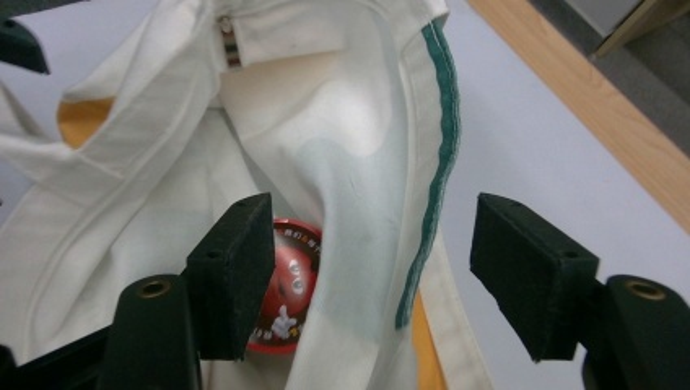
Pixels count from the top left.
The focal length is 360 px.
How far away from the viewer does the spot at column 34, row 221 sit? The camera is 0.169m from the spot at column 34, row 221.
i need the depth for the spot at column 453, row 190 0.280m.
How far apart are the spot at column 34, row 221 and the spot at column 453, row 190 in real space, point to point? About 0.260m.
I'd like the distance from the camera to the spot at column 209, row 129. The spot at column 209, row 129 sits about 0.262m away.
